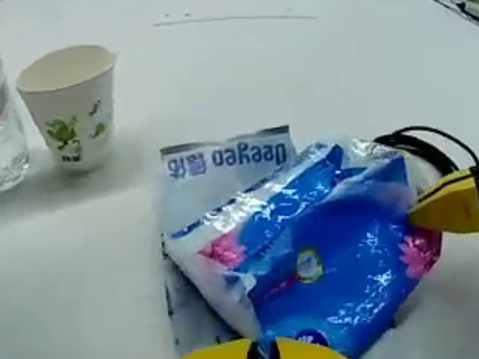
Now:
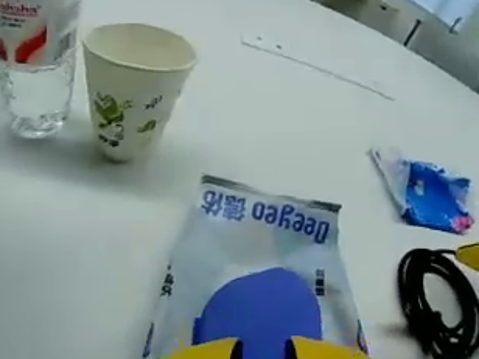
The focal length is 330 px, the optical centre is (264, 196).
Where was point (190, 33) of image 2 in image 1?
[104, 37]
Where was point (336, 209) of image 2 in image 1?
[285, 129]
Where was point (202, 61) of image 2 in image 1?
[122, 55]
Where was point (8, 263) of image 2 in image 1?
[32, 295]
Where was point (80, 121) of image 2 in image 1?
[41, 154]
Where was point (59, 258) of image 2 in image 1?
[72, 270]
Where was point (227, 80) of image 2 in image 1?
[152, 62]
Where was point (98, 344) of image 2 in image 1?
[131, 323]
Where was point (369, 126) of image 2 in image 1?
[296, 50]
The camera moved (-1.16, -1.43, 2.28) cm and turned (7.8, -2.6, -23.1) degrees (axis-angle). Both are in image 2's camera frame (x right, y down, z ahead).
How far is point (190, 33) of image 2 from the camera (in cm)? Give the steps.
In image 1: (104, 37)
Lens distortion: too large to triangulate
Depth ~ 40.7 cm
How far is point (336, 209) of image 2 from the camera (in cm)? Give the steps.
In image 1: (285, 129)
Lens distortion: small
Corrected for the turn = (285, 129) rotated by (-7.8, 2.6, 23.1) degrees = (315, 190)
Parallax in x = 315 - 336 = -21 px
Pixels from centre = 315 - 264 = 51 px
Depth = (focal length * move right - pixels from centre * move ahead) / parallax = (330 * (-1.16) - 51 * 2.28) / (-21) = (-382.8 - 116.28) / (-21) = -499.08 / (-21) = 23.8 cm
